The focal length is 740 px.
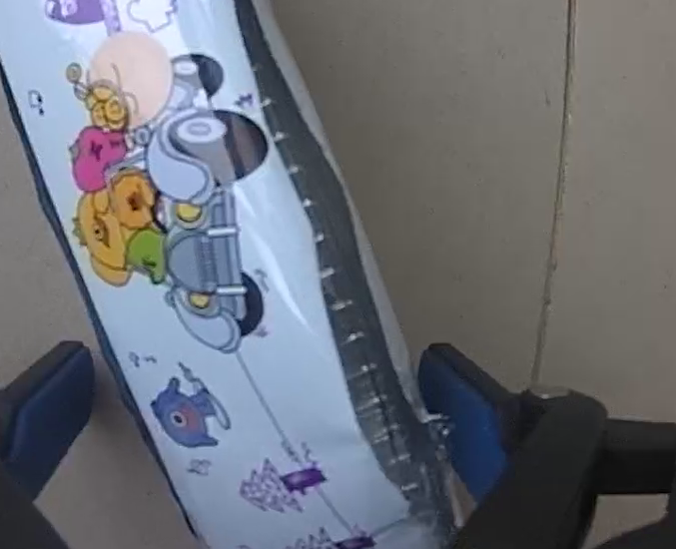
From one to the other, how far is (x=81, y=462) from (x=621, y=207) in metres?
0.148

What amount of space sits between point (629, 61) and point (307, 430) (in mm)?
150

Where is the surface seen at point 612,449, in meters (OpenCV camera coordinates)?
(0.034, 0.022, 0.086)

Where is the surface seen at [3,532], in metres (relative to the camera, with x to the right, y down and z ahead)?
(-0.030, 0.025, 0.061)

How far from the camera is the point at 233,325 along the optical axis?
9.8cm

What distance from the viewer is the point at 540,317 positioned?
0.179 m

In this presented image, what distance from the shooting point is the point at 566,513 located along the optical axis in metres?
0.071

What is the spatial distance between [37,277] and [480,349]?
3.96 inches

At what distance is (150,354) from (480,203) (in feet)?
0.318

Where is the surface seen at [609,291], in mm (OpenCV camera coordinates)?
(72, 6, 187)

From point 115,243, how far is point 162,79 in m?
0.024

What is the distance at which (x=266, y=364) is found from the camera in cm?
9.9

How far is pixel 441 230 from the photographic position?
168 millimetres

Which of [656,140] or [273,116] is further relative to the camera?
[656,140]

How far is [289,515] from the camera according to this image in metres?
0.104

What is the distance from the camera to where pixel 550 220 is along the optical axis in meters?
0.180

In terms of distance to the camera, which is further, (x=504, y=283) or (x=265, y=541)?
(x=504, y=283)

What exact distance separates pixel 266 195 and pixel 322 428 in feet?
0.108

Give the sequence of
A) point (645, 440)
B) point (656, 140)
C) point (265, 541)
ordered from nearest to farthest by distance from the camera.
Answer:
1. point (645, 440)
2. point (265, 541)
3. point (656, 140)

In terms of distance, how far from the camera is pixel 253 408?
10.1cm

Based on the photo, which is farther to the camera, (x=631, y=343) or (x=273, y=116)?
(x=631, y=343)

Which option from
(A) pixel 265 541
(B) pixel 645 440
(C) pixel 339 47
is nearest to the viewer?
(B) pixel 645 440

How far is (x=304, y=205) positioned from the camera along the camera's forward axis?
0.309ft
